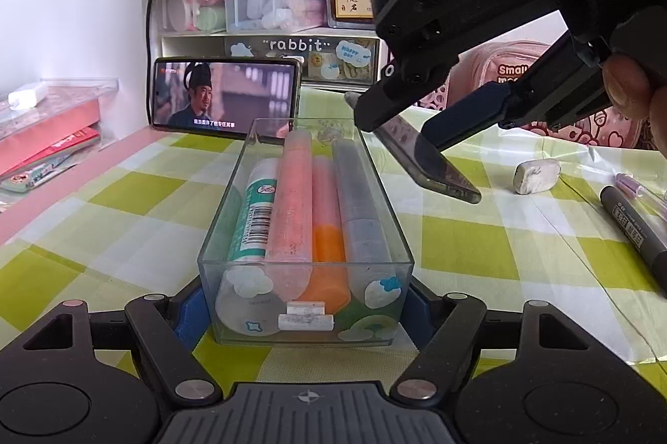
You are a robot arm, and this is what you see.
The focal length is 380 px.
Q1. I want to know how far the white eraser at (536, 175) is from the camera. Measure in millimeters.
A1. Roughly 244 millimeters

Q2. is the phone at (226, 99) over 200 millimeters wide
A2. No

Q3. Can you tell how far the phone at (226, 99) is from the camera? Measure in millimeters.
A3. Roughly 332 millimeters

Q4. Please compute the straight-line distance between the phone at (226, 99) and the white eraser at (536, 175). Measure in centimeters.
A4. Roughly 27.1 centimeters

